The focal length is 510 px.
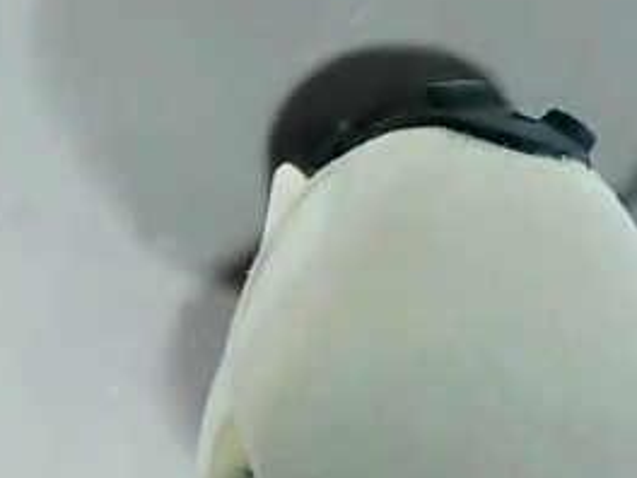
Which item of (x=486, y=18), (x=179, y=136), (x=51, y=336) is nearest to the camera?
(x=486, y=18)

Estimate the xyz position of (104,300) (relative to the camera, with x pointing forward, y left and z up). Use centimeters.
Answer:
(16.1, 7.2, -2.3)

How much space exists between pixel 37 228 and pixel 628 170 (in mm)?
190

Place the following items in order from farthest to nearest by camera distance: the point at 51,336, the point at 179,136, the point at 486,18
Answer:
the point at 51,336
the point at 179,136
the point at 486,18

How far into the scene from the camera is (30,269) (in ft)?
0.538

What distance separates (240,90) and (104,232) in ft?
0.209

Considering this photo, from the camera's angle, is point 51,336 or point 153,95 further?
point 51,336

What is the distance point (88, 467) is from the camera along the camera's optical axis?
18.3 cm

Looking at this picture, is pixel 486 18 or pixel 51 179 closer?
pixel 486 18

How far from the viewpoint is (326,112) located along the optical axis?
0.446ft

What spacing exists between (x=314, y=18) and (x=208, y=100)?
3.8cm

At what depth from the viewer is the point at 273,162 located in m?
0.141

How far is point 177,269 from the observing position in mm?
153

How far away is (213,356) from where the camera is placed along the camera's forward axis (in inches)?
6.26

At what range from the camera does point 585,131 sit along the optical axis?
125 millimetres

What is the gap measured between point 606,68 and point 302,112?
0.285 ft

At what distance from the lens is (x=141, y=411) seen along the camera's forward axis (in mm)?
170

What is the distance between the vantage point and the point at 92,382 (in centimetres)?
17.0

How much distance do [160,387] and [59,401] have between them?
0.052 metres

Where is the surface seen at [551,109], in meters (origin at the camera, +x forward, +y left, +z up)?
(0.126, -0.063, 0.035)

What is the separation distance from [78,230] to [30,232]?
0.023 meters

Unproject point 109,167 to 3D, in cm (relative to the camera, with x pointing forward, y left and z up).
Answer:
(15.0, 6.6, 1.8)

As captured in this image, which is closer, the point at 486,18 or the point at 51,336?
the point at 486,18
